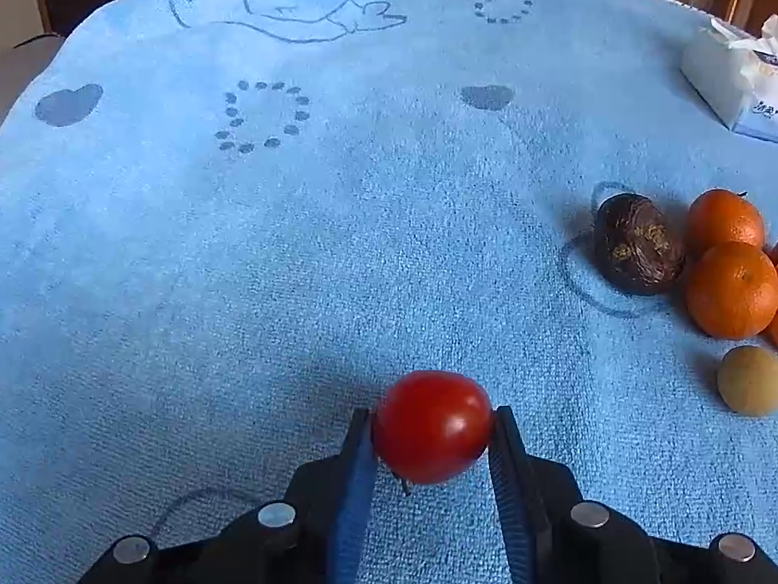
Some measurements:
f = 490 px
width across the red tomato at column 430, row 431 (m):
0.029
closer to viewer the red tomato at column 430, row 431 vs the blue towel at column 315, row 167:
red tomato
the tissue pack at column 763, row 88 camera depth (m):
0.259
